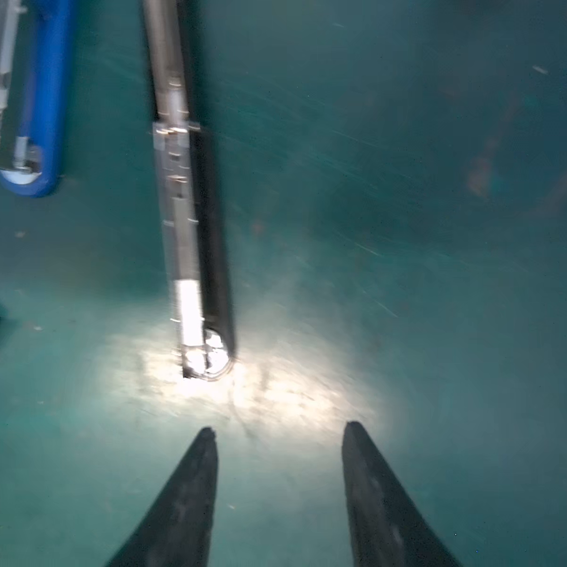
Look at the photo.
To guard the black stapler @ (x=185, y=221) against a sideways collision with the blue stapler @ (x=34, y=98), on which side of the black stapler @ (x=185, y=221) should a bumper go, left or right?
=> Left
Would a small pan to the left move the black stapler @ (x=185, y=221) closer to the edge of the picture?
=> No
Judging by the camera image, is 'the gripper is not to the right of the blue stapler @ (x=34, y=98)' true or false?
=> False
